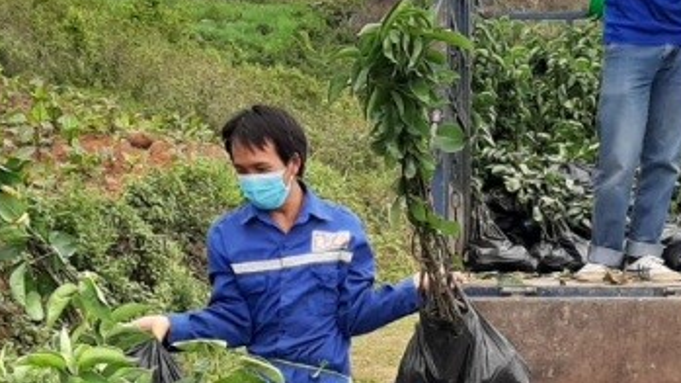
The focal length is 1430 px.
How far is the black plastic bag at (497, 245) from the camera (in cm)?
545.3
